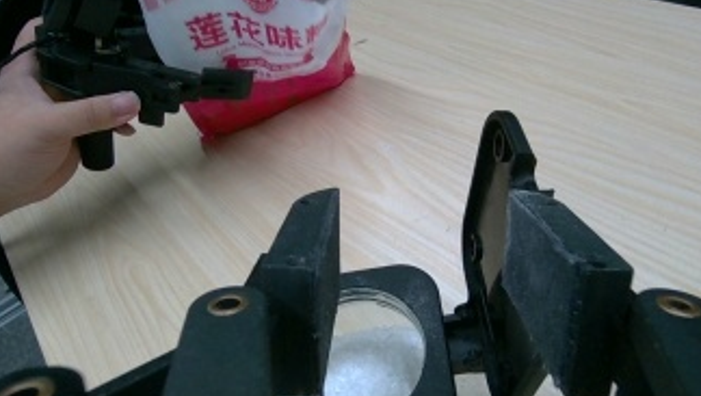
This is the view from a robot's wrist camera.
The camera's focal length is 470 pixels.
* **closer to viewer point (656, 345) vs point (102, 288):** Point (656, 345).
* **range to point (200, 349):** 6 centimeters.
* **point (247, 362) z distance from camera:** 6 centimeters.
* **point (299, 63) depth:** 38 centimeters.
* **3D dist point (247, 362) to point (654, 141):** 36 centimeters.
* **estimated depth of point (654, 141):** 32 centimeters.
